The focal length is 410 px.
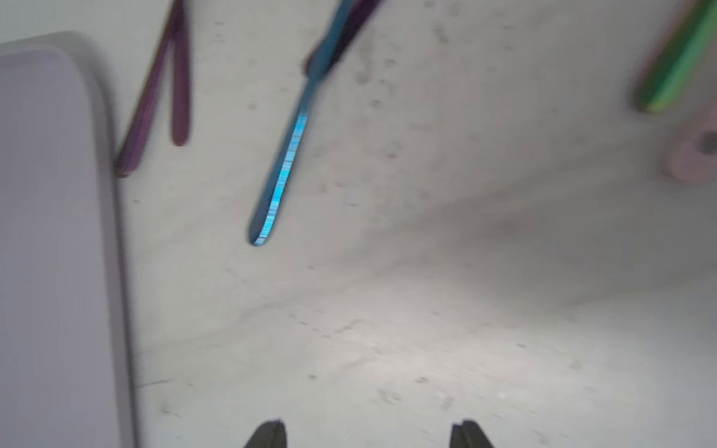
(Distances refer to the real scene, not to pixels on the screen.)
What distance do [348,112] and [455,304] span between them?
0.08m

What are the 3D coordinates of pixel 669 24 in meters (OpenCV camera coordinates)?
(0.093, -0.056, 0.116)

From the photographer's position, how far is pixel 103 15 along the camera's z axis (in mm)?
208

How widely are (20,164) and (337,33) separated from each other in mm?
215

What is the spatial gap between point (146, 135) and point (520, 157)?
0.17 metres

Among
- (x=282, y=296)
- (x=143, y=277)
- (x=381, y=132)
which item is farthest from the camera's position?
(x=143, y=277)

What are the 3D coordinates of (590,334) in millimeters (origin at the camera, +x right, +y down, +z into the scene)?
(78, 34, 134)

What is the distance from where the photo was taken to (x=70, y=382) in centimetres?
24.9

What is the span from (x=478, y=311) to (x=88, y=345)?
0.22 meters

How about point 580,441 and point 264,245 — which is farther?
point 264,245

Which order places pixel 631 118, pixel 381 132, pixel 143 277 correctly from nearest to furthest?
pixel 631 118, pixel 381 132, pixel 143 277

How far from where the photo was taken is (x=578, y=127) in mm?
128

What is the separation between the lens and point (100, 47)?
0.690ft

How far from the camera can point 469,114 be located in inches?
5.53

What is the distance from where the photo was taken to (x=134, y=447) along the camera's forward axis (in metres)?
0.23

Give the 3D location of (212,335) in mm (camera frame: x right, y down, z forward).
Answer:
(-70, 50, 200)

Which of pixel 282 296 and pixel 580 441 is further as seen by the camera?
pixel 282 296

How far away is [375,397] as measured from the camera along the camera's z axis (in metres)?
0.17

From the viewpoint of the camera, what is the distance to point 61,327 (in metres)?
0.25

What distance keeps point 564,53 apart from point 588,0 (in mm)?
16

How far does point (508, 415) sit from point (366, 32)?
14.3 cm

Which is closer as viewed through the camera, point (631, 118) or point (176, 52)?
point (631, 118)

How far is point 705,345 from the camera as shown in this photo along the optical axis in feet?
0.40
